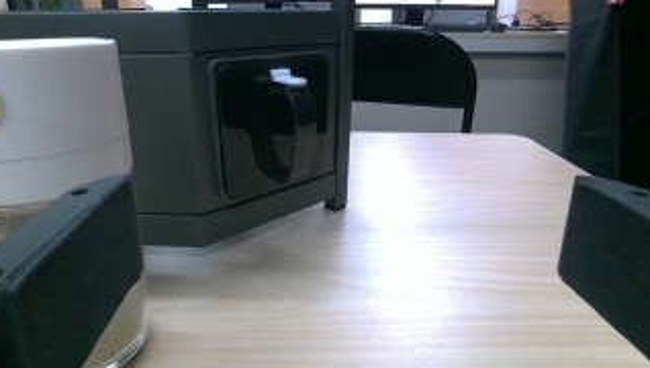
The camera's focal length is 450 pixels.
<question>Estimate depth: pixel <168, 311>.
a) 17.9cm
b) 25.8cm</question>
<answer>a</answer>
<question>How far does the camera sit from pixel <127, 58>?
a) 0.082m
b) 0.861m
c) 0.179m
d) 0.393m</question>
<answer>c</answer>
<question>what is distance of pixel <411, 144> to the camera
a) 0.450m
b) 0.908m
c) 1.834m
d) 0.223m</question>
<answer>a</answer>
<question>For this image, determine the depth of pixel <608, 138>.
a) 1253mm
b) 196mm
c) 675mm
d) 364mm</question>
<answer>a</answer>
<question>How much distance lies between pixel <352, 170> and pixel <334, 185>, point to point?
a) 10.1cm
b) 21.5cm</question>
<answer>a</answer>
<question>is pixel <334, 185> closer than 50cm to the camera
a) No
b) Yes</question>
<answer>b</answer>
